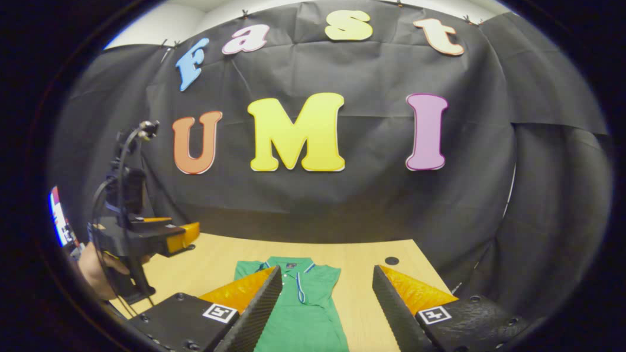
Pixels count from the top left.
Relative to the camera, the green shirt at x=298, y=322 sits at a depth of 33.5 cm.
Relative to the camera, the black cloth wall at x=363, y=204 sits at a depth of 66.4 cm.
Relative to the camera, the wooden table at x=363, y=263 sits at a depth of 60.7 cm.
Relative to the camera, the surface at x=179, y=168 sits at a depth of 74.7 cm.
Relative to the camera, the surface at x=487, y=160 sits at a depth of 49.5 cm.
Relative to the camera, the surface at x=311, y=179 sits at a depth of 66.9 cm.
